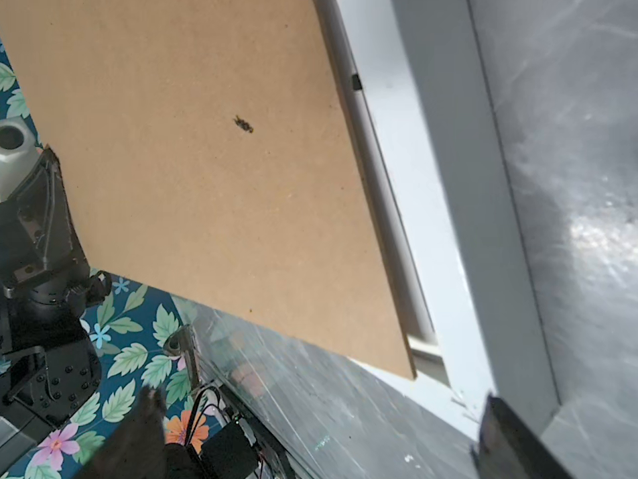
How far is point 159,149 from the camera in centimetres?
20.3

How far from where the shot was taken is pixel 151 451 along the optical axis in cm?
9.5

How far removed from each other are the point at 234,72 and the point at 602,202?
10.7cm

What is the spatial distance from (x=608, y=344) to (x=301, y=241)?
0.300 feet

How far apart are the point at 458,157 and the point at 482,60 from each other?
0.99 inches

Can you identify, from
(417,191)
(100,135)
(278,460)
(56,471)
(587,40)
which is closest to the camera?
(587,40)

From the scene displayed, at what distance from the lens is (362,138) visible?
118 millimetres

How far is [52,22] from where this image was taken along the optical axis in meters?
0.228

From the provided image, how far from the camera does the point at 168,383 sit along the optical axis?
3.005 ft

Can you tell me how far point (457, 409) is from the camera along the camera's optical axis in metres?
0.149

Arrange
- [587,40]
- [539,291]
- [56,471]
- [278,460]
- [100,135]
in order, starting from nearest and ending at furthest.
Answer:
[587,40]
[539,291]
[100,135]
[278,460]
[56,471]

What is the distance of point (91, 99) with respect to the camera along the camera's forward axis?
23.7 cm

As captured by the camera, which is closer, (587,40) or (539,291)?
(587,40)

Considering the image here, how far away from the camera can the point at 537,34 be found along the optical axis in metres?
0.098

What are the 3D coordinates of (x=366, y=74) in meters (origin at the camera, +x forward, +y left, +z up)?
(0.108, -0.012, 0.039)

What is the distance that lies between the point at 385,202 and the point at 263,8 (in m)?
0.061

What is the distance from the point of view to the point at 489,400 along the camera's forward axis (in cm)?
9.7

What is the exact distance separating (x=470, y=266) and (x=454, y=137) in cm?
3.2

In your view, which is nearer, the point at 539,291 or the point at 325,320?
the point at 539,291

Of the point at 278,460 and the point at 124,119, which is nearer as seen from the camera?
the point at 124,119

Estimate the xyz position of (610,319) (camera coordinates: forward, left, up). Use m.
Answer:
(0.123, -0.076, -0.018)

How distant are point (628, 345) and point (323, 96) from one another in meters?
0.099

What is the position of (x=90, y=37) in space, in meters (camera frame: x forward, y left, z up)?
(0.203, 0.109, 0.091)
